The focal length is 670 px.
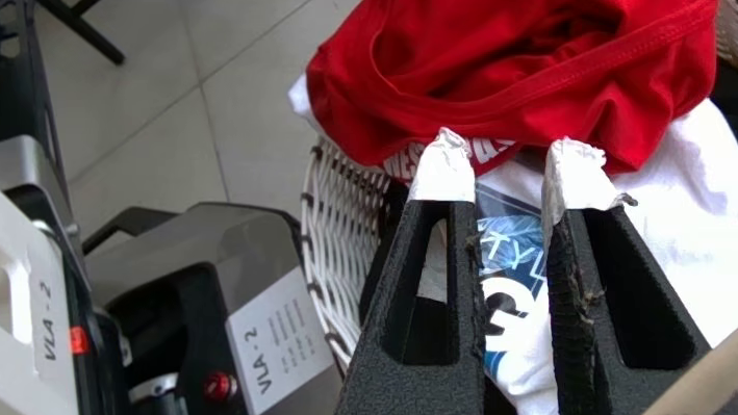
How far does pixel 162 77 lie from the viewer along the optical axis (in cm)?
135.6

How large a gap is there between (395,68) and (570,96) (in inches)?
4.26

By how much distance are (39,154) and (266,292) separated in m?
0.225

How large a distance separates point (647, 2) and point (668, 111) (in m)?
0.061

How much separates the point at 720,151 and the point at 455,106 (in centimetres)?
14.9

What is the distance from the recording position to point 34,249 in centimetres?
49.7

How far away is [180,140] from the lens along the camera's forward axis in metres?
1.247

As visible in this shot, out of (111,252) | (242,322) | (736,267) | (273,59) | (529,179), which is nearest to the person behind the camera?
(736,267)

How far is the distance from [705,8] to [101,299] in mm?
656

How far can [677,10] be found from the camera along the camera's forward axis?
13.21 inches

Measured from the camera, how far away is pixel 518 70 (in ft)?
1.242

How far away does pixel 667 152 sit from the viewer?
365mm

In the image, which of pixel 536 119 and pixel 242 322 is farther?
pixel 242 322

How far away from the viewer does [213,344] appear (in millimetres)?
653

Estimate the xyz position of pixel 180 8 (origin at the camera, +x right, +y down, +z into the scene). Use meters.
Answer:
(-0.377, -0.405, 1.411)

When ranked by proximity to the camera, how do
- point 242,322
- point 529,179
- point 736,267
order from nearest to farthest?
point 736,267
point 529,179
point 242,322

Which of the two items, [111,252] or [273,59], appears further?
[273,59]

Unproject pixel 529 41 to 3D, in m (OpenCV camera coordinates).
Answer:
(0.093, -0.097, 0.379)

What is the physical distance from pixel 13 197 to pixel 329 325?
0.281 metres

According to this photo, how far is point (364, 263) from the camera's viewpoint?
551mm

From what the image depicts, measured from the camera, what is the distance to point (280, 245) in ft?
2.119

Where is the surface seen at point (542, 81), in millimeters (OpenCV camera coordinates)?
(97, -70, 363)
